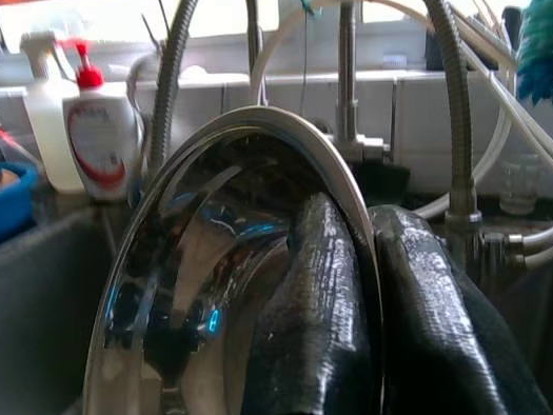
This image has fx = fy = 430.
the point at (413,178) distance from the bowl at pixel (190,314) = 337 millimeters.
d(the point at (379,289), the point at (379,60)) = 462 millimeters.
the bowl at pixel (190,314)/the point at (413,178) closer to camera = The bowl at pixel (190,314).
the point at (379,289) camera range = 71 millimeters.
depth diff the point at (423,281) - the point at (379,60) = -419 millimeters.
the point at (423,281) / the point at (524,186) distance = 388 millimeters.
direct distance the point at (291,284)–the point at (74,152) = 544 millimeters.
